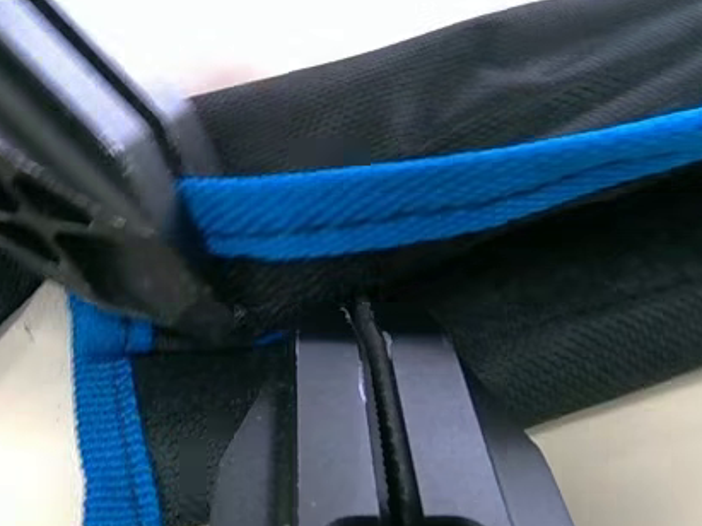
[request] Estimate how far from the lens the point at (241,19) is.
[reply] roughly 16.3 centimeters
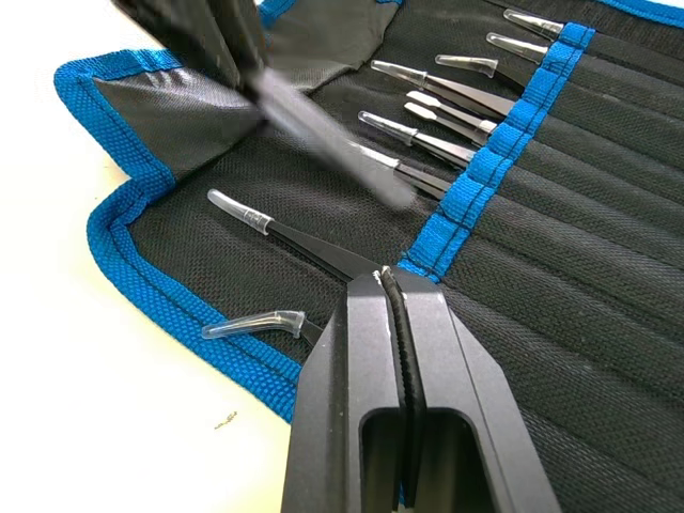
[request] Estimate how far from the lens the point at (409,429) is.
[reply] roughly 6.0 centimeters
